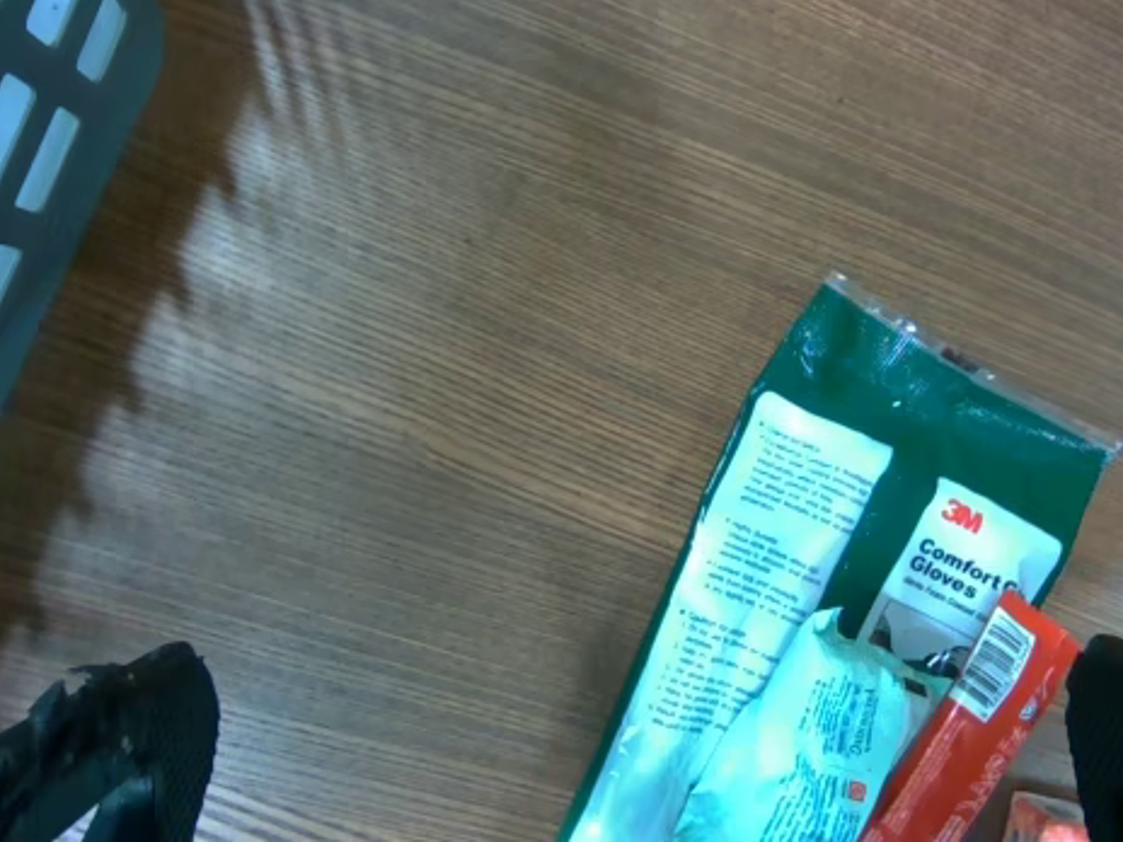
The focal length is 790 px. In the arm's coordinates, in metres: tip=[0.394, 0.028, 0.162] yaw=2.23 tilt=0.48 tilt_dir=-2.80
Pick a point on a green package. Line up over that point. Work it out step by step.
Green package: pixel (896, 494)
Where the gripper would land: (573, 506)
Gap right in the picture ≈ 0.110 m
Gap up in the picture ≈ 0.005 m
Picture right, in the arm's axes = (cos(yaw), sin(yaw)) = (cos(2.23), sin(2.23)) = (-0.612, 0.790)
Picture up, in the arm's axes = (-sin(yaw), cos(yaw)) = (-0.790, -0.612)
Move = gap right · picture right + gap up · picture up = 0.110 · (-0.612, 0.790) + 0.005 · (-0.790, -0.612) = (-0.071, 0.084) m
Goal = tip + move = (0.394, 0.028) + (-0.071, 0.084) = (0.323, 0.112) m
Distance to move = √((-0.071)² + 0.084²) = 0.110 m
Lined up before the move (within 0.02 m)? 0.110 ≥ 0.02, so no
